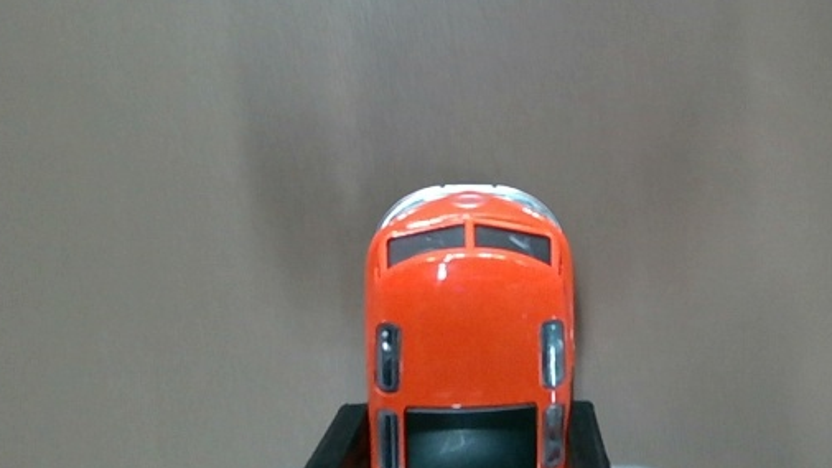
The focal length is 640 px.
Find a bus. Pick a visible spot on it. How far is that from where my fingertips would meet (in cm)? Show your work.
Where the fingertips would meet: pixel (467, 436), depth: about 16.4 cm
Bus: pixel (472, 336), depth: about 13.0 cm
Ahead = object depth - fingertip depth = 13.0 - 16.4 = -3.4 cm
Right of the fingertips: about 0.3 cm
Down from the fingertips: about -3.3 cm
Straight-line distance = sqrt(ahead^2 + right^2 + down^2) = sqrt((-3.4)^2 + 0.3^2 + (-3.3)^2) = 4.7 cm
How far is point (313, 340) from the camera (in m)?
0.179
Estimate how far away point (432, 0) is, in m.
0.176
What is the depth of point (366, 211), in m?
0.178
